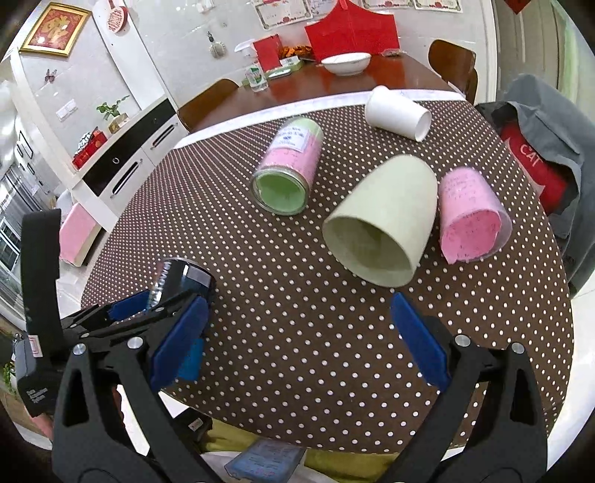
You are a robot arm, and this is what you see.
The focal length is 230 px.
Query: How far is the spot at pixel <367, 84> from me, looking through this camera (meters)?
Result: 0.495 m
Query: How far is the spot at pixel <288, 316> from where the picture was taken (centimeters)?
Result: 19.6 cm
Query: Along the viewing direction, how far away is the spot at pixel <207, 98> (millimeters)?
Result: 874 mm
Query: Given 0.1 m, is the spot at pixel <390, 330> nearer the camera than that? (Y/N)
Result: N
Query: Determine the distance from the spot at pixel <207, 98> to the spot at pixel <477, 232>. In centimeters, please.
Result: 110.4 cm
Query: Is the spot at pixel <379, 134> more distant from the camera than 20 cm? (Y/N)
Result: Y
